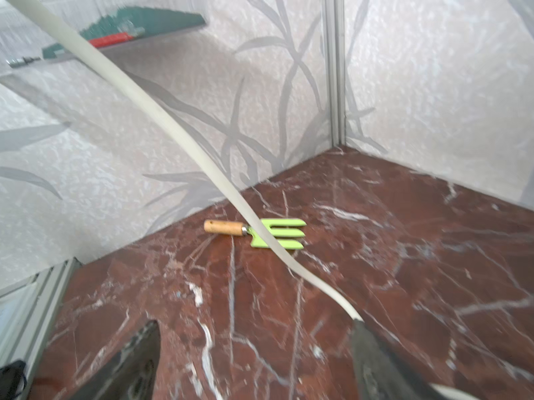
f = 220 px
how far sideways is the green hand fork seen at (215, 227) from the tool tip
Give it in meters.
Something like 0.076 m to the left.
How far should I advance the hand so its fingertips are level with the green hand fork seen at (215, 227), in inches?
The green hand fork seen at (215, 227): 11.8 in.
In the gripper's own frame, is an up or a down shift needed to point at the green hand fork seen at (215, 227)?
The gripper should go down.
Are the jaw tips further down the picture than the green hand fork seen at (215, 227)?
Yes.
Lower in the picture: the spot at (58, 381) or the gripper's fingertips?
The spot at (58, 381) is lower in the picture.
